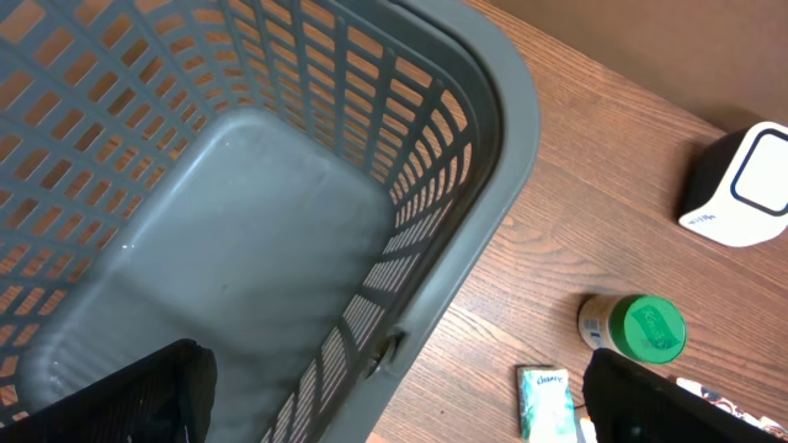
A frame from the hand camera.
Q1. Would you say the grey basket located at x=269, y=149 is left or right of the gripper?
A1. Left

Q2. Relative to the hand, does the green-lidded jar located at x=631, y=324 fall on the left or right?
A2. Right

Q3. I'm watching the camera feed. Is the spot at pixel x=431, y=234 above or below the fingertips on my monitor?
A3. Above

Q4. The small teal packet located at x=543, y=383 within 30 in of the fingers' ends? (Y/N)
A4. Y

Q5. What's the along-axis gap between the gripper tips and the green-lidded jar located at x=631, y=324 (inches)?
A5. About 9.1 in

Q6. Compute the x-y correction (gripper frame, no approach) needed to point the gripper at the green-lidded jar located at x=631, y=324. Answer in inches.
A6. Right 9.0 in and down 7.3 in

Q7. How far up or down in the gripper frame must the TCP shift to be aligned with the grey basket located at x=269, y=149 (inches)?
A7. Down 1.9 in

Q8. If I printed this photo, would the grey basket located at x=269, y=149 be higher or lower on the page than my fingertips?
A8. Higher

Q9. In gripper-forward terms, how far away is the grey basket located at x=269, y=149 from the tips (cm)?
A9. About 35.6 cm

